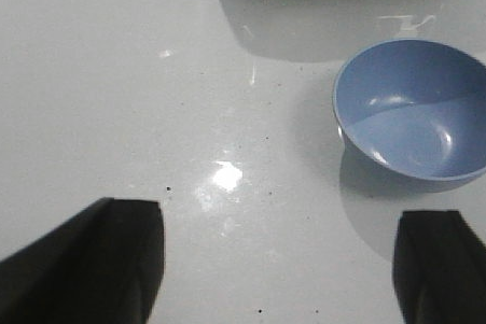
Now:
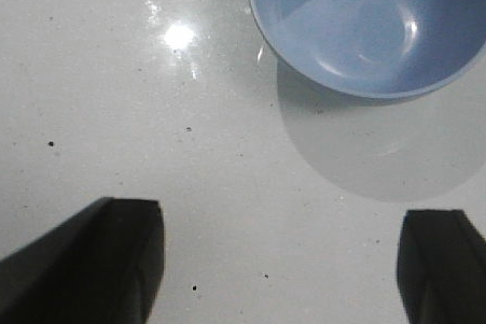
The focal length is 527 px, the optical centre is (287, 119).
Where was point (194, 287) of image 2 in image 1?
[259, 311]
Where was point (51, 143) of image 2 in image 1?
[168, 188]
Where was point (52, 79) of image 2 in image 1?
[175, 144]
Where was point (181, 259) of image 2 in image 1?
[252, 288]
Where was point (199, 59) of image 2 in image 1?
[284, 147]
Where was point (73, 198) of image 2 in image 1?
[177, 229]
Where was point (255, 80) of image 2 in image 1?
[324, 166]
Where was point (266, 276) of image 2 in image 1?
[317, 312]
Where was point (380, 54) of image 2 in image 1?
[423, 161]
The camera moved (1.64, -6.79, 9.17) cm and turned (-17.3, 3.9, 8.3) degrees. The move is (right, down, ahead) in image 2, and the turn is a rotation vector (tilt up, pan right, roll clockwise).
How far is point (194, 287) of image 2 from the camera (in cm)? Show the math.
Same point in image 1: (259, 311)
Lens distortion: small
Corrected for the turn = (259, 311) rotated by (17.3, -3.9, -8.3) degrees = (241, 149)
Parallax in y = 149 - 287 = -138 px
Pixels from centre = 149 - 119 = 30 px
Depth = (focal length * move down - pixels from centre * move ahead) / parallax = (527 * (-6.79) - 30 * 9.17) / (-138) = (-3578.33 - 275.1) / (-138) = -3853.43 / (-138) = 27.9 cm
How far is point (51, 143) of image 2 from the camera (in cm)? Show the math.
Same point in image 1: (168, 188)
Lens distortion: small
Corrected for the turn = (168, 188) rotated by (17.3, -3.9, -8.3) degrees = (129, 48)
Parallax in y = 48 - 143 = -95 px
Pixels from centre = 48 - 119 = -71 px
Depth = (focal length * move down - pixels from centre * move ahead) / parallax = (527 * (-6.79) - (-71) * 9.17) / (-95) = (-3578.33 - (-651.07)) / (-95) = -2927.26 / (-95) = 30.8 cm
